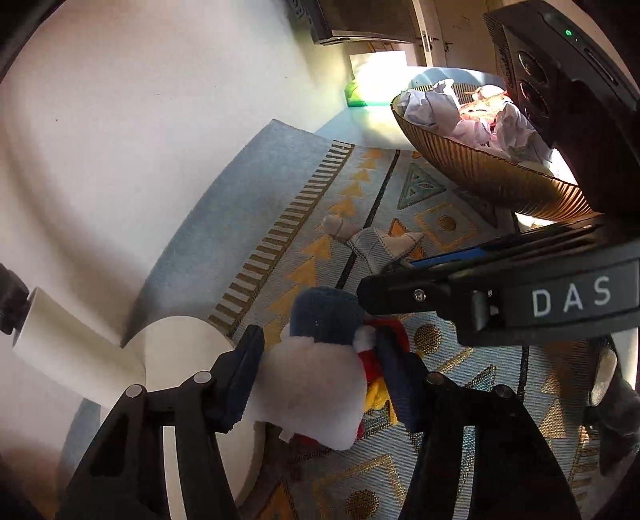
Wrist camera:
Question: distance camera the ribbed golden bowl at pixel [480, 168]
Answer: Around 11.9 centimetres

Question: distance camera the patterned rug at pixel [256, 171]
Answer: Around 25.7 centimetres

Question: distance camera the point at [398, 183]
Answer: Around 22.3 centimetres

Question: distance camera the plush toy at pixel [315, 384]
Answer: Around 9.3 centimetres

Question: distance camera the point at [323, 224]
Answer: Around 20.1 centimetres

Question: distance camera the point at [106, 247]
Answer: Around 15.0 centimetres

